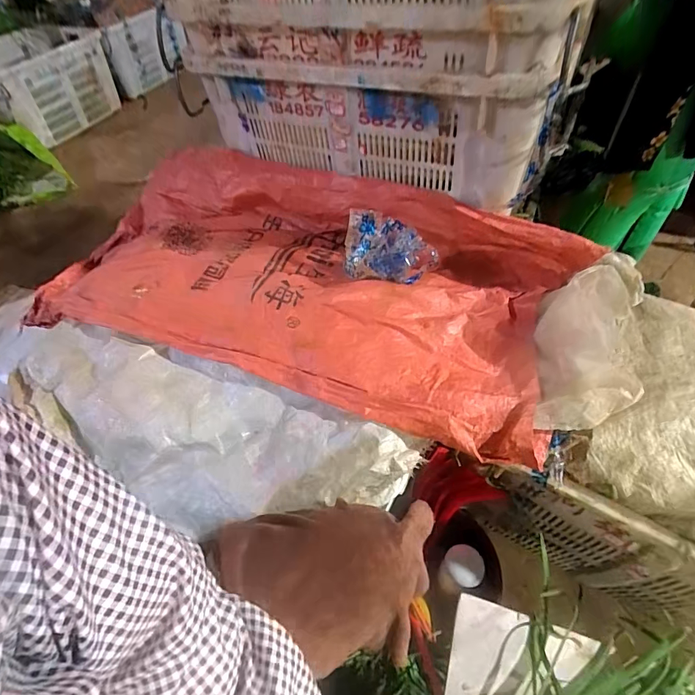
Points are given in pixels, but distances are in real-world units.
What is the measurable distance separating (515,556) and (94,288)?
3.142 feet

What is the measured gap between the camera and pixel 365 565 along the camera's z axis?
390mm

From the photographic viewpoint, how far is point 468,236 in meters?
0.782

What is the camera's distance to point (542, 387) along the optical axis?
23.78 inches

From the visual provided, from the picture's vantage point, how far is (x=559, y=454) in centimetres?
57.7

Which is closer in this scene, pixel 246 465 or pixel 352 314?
pixel 246 465

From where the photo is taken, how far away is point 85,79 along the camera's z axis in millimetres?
1637

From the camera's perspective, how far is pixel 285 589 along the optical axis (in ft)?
1.279

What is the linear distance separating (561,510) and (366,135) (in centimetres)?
69.5

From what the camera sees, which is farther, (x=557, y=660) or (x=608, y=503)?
(x=608, y=503)

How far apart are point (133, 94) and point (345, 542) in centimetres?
220.6

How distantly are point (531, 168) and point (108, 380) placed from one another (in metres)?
0.719

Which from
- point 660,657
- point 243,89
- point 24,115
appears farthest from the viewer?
point 24,115

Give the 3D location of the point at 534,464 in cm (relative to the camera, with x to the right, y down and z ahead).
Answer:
(23.3, 14.6, 51.7)

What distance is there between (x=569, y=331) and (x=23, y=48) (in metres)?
2.182

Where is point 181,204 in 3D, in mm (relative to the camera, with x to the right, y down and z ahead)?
(-359, -310, 896)

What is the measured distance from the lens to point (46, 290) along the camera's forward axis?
762 millimetres

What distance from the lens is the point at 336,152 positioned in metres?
0.768

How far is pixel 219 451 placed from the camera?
0.599m

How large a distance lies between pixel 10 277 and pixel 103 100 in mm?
856

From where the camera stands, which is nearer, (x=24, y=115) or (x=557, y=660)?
(x=557, y=660)

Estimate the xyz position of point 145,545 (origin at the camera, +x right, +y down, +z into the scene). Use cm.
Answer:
(-14.2, 13.9, 29.0)

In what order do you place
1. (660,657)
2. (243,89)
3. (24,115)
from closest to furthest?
(660,657) < (243,89) < (24,115)
